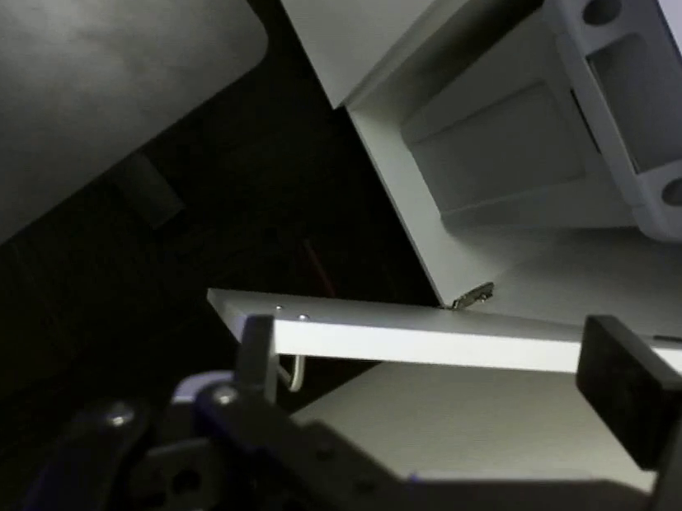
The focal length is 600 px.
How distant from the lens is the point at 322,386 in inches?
46.98

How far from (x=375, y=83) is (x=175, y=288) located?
523mm

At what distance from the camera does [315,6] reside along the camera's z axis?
39.10 inches

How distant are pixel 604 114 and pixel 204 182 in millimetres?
767

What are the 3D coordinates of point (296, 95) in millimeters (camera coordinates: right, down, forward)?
(-90, -320, 1214)

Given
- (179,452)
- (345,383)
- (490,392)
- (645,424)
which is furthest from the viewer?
(345,383)

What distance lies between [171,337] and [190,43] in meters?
0.832

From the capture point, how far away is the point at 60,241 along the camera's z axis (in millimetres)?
1072

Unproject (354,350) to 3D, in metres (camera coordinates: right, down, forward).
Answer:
(0.007, 0.055, 0.348)

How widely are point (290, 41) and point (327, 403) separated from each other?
711 mm

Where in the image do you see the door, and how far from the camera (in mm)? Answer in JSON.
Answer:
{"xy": [425, 337], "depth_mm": 360}

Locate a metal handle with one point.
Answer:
(298, 374)

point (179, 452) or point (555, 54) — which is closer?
point (179, 452)

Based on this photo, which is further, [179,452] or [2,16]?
[2,16]

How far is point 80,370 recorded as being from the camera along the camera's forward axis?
3.542 ft

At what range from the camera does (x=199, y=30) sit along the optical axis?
0.387 m

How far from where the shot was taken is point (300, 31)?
111.2 cm

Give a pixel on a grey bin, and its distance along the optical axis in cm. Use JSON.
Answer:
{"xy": [522, 151], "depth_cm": 80.1}

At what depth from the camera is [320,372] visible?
1.192m

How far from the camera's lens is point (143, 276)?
3.662 feet
